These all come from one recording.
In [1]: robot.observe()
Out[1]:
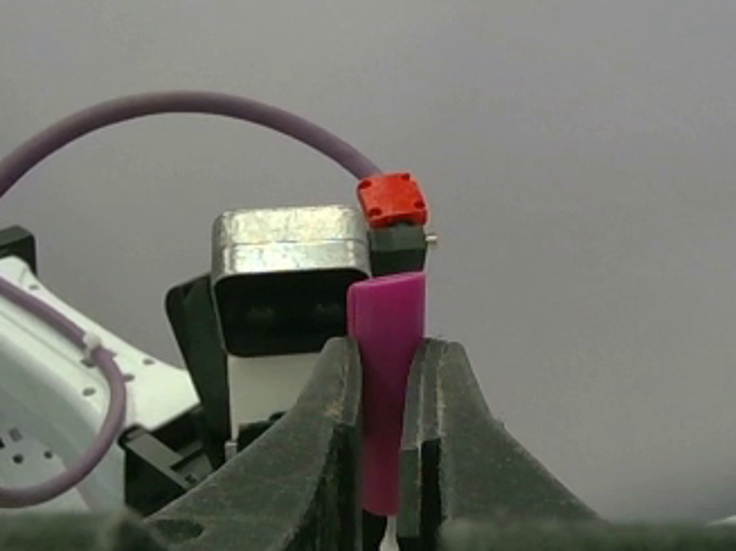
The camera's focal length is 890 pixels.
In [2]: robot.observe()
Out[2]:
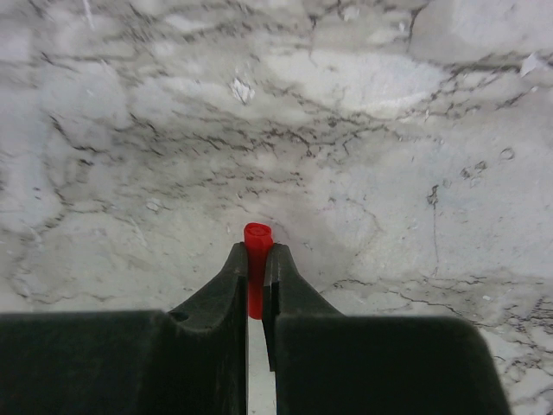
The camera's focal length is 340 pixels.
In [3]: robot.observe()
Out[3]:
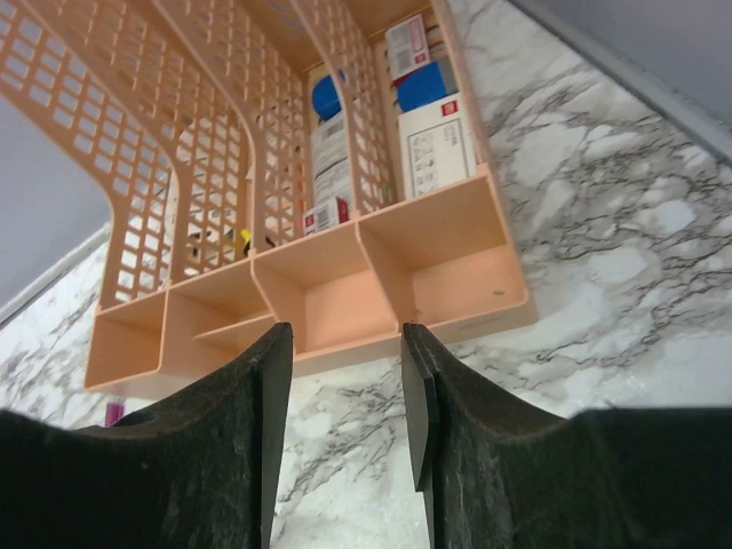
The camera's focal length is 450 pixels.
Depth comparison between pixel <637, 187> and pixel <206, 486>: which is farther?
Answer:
Pixel <637, 187>
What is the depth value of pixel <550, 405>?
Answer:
About 10.7 inches
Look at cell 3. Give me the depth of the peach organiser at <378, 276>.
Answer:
About 11.1 inches
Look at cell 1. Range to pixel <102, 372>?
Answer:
About 17.1 inches
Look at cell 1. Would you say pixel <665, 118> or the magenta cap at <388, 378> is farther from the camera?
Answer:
Pixel <665, 118>
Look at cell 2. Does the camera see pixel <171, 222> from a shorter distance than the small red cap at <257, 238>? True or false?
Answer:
False
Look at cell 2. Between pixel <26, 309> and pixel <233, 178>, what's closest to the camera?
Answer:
Pixel <233, 178>
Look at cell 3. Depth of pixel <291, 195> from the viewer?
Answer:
About 15.0 inches
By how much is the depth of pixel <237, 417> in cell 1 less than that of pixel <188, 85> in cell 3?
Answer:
6.5 inches
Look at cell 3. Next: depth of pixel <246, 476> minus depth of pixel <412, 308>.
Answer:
About -9.3 inches
